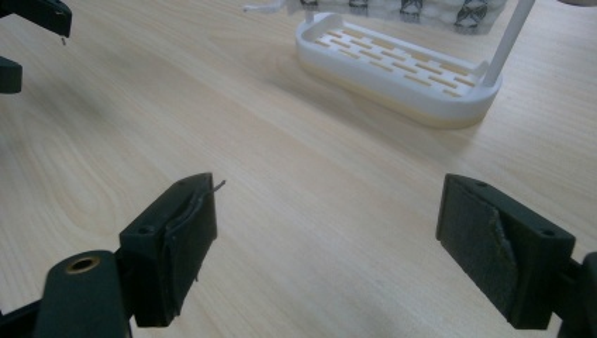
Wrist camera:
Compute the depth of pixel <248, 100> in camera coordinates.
The depth is 0.255 metres.
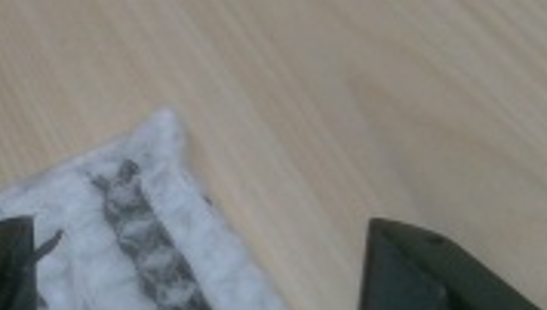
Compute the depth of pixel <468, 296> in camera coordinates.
The depth is 0.080 metres.
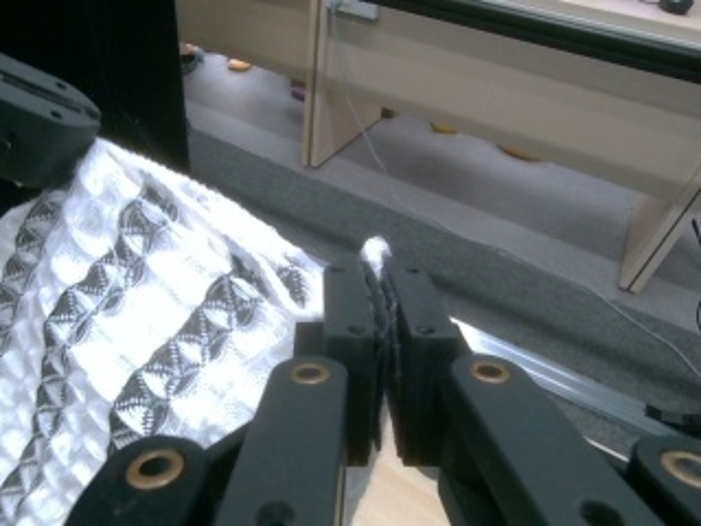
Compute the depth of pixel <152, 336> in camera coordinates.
The depth is 0.098 metres.
